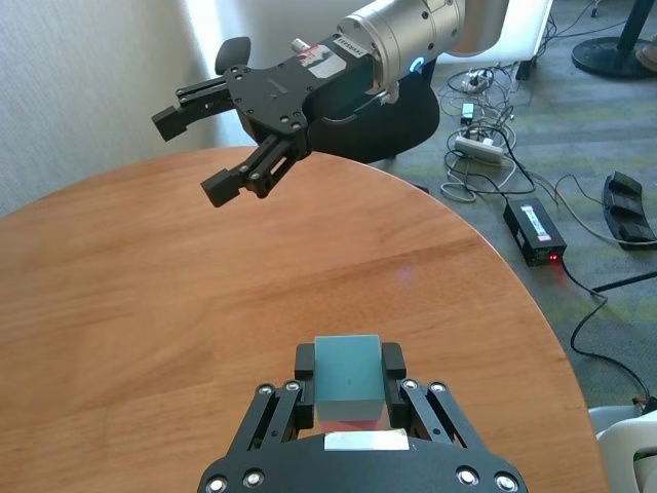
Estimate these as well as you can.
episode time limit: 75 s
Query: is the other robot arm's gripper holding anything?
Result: No, its jaws are open and empty.
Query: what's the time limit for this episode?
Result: 75 s
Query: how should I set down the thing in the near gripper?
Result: Lower it until its base sits flat on the wood, then open the jaws slowly so it doesn't tip.
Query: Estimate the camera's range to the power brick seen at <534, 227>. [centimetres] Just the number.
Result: 126.0
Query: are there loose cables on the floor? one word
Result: Yes
